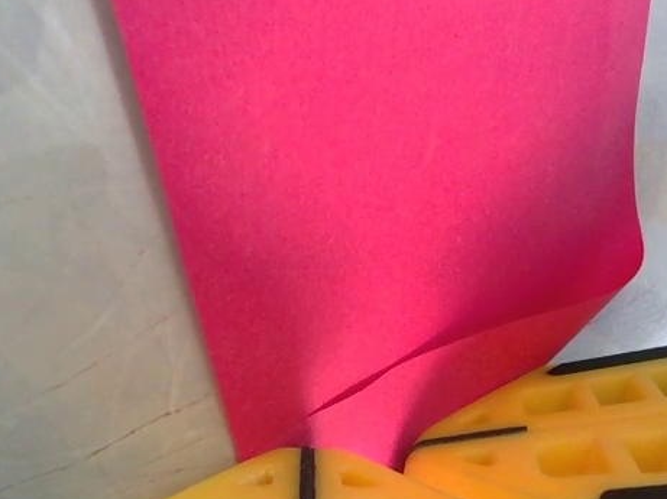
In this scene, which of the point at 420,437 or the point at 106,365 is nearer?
the point at 106,365

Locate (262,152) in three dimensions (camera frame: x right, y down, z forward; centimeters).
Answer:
(-0.8, -1.1, 6.8)

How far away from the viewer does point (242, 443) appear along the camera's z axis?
0.083 meters

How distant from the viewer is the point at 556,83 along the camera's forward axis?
0.318 ft

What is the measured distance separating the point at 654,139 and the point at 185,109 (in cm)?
10.6

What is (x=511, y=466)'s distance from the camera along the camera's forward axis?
9.3cm

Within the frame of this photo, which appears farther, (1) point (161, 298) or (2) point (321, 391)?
(2) point (321, 391)

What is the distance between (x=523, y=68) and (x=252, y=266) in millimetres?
53

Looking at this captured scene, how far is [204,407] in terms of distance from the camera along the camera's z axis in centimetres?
7.6

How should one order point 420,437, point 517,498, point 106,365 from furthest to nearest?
point 420,437 > point 517,498 > point 106,365

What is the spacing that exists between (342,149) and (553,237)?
58 millimetres

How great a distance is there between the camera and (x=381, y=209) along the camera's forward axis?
0.082m

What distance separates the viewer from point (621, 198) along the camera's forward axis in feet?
0.406

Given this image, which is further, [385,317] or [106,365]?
[385,317]

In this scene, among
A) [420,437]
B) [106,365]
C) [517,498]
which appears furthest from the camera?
[420,437]

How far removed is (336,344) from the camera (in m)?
0.087

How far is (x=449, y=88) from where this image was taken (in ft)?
0.270

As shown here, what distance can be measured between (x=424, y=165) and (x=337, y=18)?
0.026 m

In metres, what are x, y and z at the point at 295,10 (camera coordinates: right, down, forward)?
(-0.004, -0.027, 0.064)

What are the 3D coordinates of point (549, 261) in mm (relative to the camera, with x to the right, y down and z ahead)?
(43, 2, 116)

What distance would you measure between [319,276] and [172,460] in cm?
3.2

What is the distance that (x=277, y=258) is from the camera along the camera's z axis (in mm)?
74

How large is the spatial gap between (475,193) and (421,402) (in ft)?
0.132
